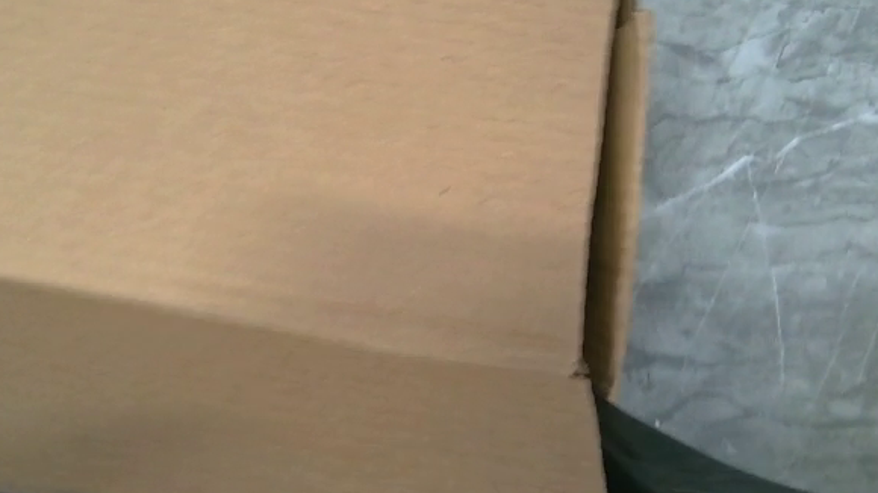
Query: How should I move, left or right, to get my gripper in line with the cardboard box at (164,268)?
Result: left
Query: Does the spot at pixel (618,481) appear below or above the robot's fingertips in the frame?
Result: Below
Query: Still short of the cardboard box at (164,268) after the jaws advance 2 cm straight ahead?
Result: No
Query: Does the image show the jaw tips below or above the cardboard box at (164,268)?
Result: Below
